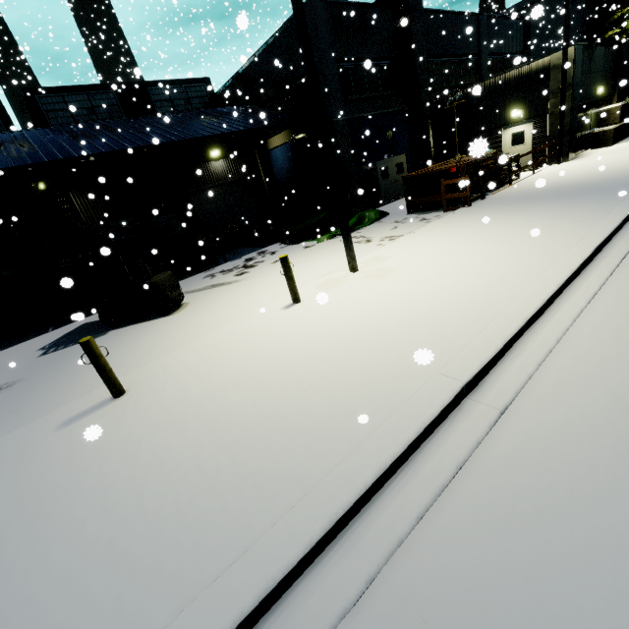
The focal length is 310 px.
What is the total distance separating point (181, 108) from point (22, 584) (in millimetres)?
25829

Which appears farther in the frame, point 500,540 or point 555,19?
point 555,19

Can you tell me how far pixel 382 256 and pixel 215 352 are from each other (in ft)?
18.5

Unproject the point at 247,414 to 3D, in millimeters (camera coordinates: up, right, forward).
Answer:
(-1329, -897, 4191)

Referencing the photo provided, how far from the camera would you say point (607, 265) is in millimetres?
5770

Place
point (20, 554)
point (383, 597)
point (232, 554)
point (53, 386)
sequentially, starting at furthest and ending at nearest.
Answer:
point (53, 386) → point (20, 554) → point (232, 554) → point (383, 597)

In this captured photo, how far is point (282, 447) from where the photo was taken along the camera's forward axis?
3.51 m

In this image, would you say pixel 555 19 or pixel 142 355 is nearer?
pixel 142 355

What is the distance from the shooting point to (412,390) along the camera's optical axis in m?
3.81

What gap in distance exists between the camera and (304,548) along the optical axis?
2475mm

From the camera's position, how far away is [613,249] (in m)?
6.32

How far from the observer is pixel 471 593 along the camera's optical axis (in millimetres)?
2201

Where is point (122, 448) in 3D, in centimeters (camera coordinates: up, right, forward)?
(-179, -257, 421)

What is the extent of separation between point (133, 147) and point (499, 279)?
14.1m

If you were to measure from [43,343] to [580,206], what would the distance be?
17.2m

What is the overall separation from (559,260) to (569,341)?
245 centimetres

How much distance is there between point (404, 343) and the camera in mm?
4781

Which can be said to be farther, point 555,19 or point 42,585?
point 555,19

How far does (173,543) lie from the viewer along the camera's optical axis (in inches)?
111

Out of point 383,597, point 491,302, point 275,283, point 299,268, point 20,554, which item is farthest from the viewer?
point 299,268

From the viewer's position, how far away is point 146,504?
3.26 m

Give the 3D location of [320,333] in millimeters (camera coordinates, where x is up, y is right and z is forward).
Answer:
(-353, 118, 5785)

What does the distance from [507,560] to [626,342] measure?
3383mm
